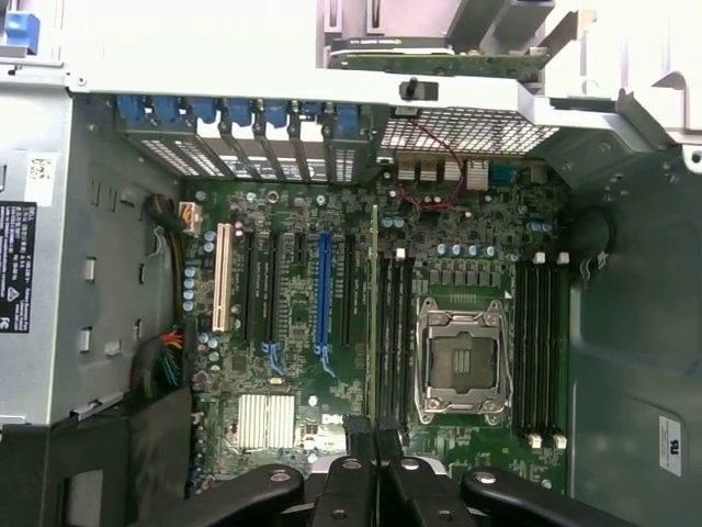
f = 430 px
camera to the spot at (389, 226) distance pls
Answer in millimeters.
360mm

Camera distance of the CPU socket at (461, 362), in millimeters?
354mm

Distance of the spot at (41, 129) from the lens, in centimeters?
21.2cm

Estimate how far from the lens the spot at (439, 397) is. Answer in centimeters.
35.1cm

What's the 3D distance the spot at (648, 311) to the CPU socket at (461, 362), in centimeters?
13.8cm

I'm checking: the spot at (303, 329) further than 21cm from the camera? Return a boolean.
true

